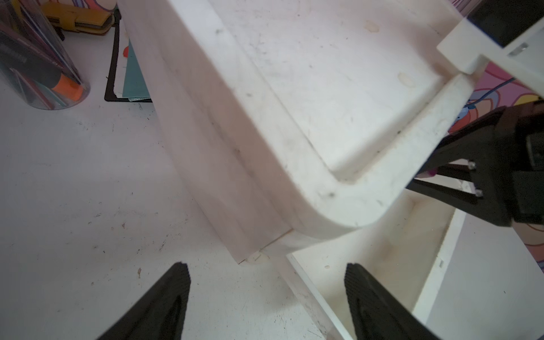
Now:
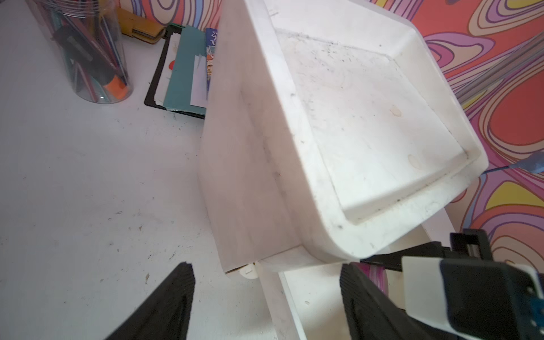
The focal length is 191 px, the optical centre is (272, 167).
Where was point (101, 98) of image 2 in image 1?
[56, 103]
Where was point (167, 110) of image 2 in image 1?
[130, 101]
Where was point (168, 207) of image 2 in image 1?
[149, 200]
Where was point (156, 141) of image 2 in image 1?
[124, 136]
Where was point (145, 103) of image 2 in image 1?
[106, 99]
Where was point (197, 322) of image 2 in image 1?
[199, 304]
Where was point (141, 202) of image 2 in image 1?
[120, 200]
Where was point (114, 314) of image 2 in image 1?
[111, 312]
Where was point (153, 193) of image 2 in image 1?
[131, 188]
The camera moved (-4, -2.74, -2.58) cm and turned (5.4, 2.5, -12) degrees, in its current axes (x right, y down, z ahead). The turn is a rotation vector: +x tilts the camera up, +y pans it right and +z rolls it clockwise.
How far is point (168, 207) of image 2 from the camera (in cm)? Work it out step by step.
Same point in image 1: (149, 200)
Lens distortion: small
With the camera's turn undone = (149, 200) rotated by (-5.4, -2.5, 12) degrees = (129, 191)
Parallax in x = 129 - 168 = -39 px
Pixels from centre = 129 - 272 = -143 px
Depth = (focal length × move right - pixels from centre × move ahead) / parallax = (191 × (-4) - (-143) × (-2.58)) / (-39) = (-764 - 368.94) / (-39) = -1132.94 / (-39) = 29.0 cm
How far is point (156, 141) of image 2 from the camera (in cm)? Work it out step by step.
Same point in image 1: (124, 136)
Lens distortion: small
With the camera's turn undone = (124, 136) rotated by (-5.4, -2.5, 12) degrees = (121, 122)
Parallax in x = 121 - 156 = -35 px
Pixels from centre = 121 - 272 = -151 px
Depth = (focal length × move right - pixels from centre × move ahead) / parallax = (191 × (-4) - (-151) × (-2.58)) / (-35) = (-764 - 389.58) / (-35) = -1153.58 / (-35) = 33.0 cm
